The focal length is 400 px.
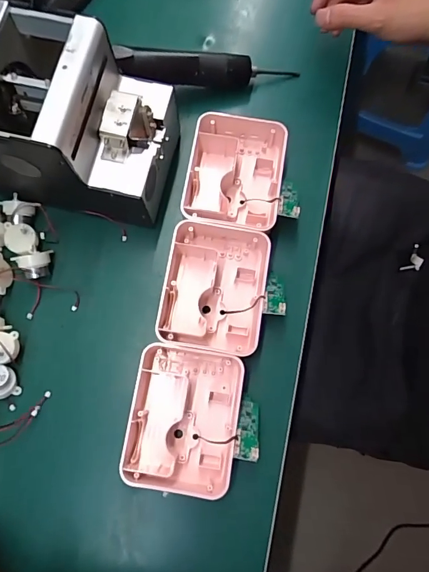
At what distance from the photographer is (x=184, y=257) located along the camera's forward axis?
0.44 m

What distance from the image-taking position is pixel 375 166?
1.910ft

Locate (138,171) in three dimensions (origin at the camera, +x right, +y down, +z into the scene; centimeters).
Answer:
(-7.3, -10.9, 38.3)

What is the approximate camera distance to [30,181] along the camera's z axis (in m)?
0.39

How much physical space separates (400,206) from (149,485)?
1.527 ft

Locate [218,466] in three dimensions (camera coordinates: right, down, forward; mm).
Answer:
(4, 171, 382)

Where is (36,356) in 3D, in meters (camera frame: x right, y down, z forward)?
(-0.187, 0.074, 0.423)

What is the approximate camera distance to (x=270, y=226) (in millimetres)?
406

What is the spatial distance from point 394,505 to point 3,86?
0.99 metres

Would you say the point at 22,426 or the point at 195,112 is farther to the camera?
the point at 195,112

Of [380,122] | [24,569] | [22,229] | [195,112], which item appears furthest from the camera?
[380,122]

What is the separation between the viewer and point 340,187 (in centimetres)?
55.5

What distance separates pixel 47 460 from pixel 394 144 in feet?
3.75

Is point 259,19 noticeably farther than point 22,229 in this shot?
Yes

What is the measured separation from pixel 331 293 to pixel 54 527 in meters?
0.42

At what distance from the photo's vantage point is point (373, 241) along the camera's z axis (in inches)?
21.03

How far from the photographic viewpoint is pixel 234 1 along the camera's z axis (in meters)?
0.52

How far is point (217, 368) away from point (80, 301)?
0.539ft

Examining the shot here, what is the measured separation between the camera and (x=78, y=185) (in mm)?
373

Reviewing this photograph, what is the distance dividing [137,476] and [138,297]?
0.18 meters

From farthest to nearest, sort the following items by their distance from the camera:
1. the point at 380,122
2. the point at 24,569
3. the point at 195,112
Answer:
the point at 380,122 → the point at 195,112 → the point at 24,569

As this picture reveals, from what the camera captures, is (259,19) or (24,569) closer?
(24,569)

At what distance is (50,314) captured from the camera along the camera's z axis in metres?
0.43
